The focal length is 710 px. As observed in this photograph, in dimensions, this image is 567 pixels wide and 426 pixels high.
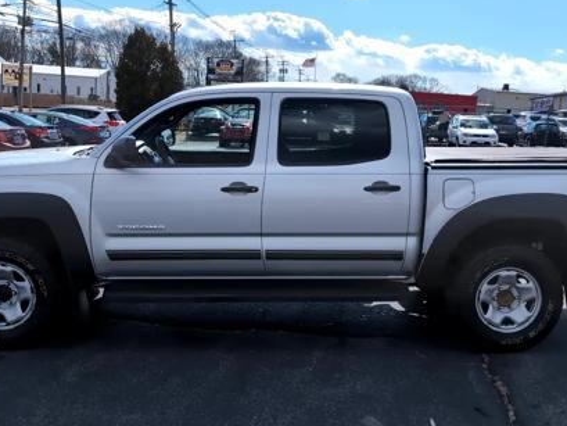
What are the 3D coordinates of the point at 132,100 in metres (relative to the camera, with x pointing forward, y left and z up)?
(42.55, 8.97, 6.67)

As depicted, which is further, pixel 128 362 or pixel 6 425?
pixel 128 362

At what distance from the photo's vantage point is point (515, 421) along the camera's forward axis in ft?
13.6

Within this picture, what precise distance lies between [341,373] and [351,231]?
99 centimetres

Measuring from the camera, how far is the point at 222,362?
5.01 m

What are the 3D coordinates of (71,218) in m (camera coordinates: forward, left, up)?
(5.01, 1.48, -0.04)

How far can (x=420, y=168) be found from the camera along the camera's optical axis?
5036mm

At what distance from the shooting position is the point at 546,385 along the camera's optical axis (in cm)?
471

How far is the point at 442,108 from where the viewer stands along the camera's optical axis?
192 feet

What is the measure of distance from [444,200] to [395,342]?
1.23 meters

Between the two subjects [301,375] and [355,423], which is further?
[301,375]

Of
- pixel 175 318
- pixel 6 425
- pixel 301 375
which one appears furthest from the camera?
pixel 175 318

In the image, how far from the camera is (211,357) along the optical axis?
5119 millimetres

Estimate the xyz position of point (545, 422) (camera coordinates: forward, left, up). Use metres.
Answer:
(4.15, -1.54, -1.23)

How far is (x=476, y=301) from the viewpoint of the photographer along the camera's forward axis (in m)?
5.13

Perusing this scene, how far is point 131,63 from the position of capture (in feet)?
138

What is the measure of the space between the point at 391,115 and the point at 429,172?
502mm

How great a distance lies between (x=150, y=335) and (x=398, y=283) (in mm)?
2002

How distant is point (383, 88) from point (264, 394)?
2.47m

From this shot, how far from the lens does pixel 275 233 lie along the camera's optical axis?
503cm

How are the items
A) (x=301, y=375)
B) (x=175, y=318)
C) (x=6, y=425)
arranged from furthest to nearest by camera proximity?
(x=175, y=318) → (x=301, y=375) → (x=6, y=425)

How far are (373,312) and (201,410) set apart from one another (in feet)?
8.08

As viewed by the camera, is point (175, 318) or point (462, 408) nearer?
point (462, 408)
